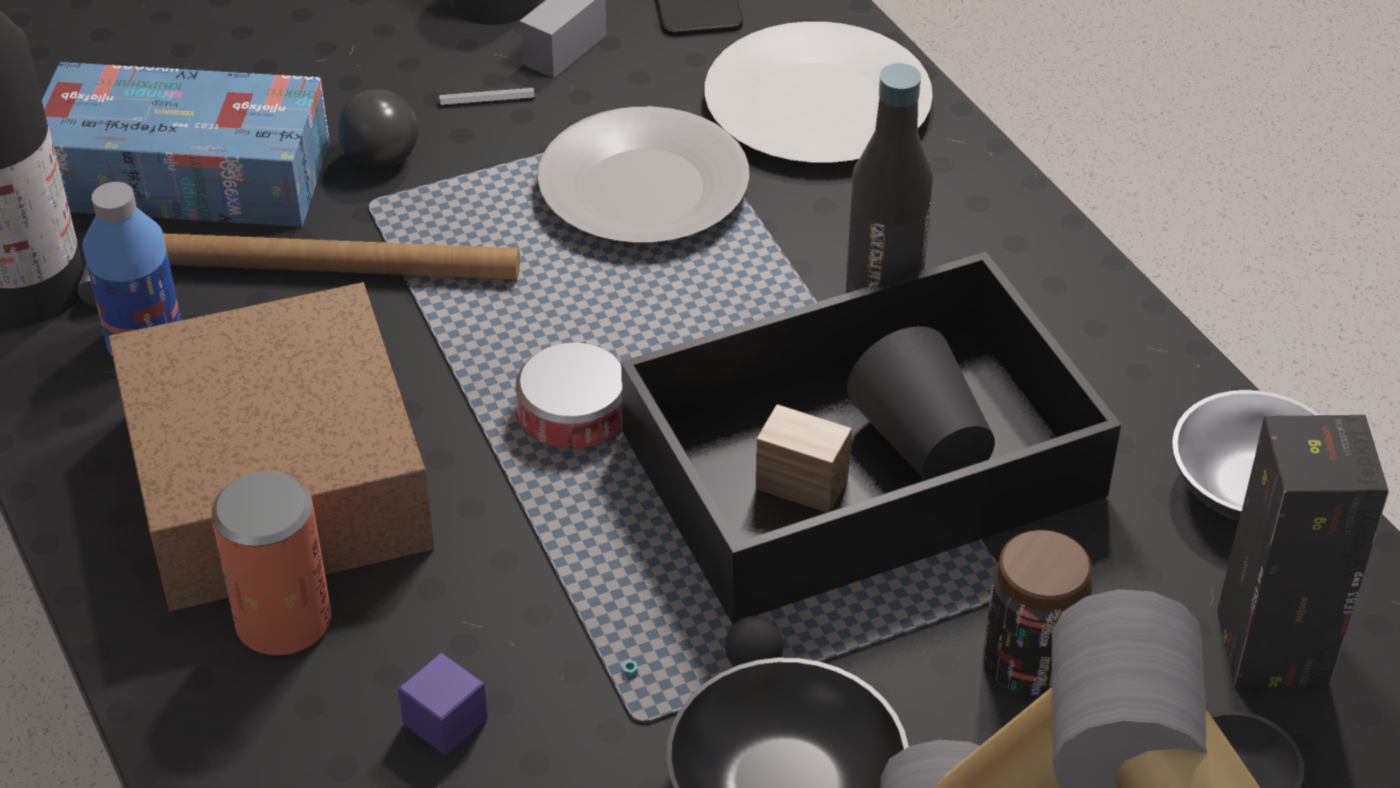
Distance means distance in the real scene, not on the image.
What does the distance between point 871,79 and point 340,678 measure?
2.514ft

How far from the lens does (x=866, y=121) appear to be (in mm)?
2033

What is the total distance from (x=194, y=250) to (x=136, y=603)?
34.5 cm

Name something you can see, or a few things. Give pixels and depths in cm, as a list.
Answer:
- ball (753, 641): 158.4 cm
- can (570, 396): 175.0 cm

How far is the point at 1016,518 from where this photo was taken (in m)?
1.698

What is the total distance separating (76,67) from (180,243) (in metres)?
0.207

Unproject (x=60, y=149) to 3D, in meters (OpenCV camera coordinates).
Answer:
(-0.514, -0.196, 1.905)

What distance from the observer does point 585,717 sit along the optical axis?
5.212ft

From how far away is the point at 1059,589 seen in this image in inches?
60.31

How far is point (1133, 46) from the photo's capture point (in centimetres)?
341.2

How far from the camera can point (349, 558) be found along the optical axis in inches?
65.84

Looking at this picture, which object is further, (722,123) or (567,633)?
(722,123)

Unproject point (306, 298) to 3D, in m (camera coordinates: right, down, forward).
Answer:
(-0.291, -0.071, 1.757)

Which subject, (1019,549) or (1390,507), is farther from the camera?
(1390,507)

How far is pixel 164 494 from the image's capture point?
1618 mm

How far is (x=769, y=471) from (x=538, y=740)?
0.884 ft

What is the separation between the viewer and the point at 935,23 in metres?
3.451

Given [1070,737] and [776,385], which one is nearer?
[1070,737]
